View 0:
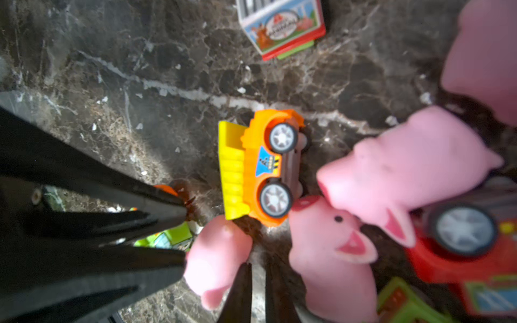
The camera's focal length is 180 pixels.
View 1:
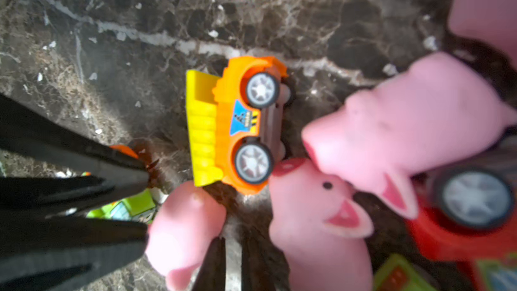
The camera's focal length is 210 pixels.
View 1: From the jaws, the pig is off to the right as seen in the photo.
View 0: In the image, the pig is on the right.
